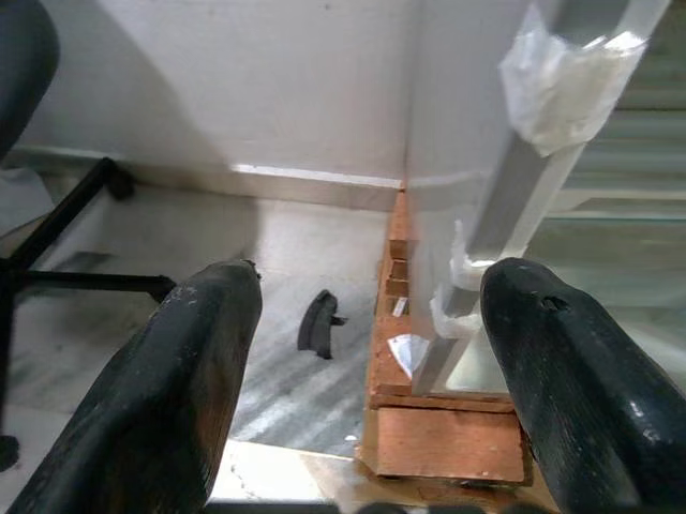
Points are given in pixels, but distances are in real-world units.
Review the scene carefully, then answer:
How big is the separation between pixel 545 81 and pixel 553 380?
0.348ft

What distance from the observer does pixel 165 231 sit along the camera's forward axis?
35.49 inches

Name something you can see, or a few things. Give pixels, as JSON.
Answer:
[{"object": "floor", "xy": [269, 311]}]

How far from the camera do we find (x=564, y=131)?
0.503ft

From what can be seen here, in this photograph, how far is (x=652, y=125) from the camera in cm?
32.6

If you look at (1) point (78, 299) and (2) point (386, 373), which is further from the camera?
(1) point (78, 299)

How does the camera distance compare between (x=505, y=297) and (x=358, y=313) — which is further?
(x=358, y=313)

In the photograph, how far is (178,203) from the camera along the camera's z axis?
0.935m

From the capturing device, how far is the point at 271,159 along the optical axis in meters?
0.852

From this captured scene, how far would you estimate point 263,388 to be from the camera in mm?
744

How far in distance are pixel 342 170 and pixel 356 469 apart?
1.726ft

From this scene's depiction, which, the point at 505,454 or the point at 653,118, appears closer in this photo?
the point at 653,118

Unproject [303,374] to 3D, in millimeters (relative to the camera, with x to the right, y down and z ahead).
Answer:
(-72, 201, 754)

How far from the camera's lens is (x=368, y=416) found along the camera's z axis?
683mm

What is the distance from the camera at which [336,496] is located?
646 millimetres

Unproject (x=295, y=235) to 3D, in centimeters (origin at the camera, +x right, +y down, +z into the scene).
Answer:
(-10.2, -4.6, 88.8)

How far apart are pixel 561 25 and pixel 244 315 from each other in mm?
120
